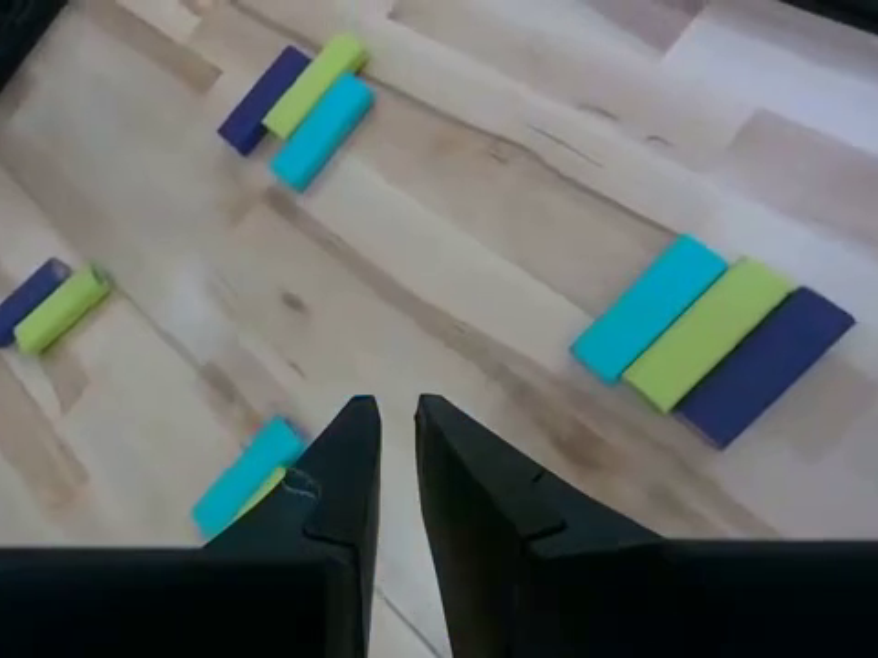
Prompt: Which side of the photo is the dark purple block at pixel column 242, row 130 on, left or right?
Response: left

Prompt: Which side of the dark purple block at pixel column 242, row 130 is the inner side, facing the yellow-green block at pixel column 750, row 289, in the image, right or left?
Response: right

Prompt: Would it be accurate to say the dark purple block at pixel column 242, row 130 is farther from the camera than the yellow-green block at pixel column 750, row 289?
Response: yes

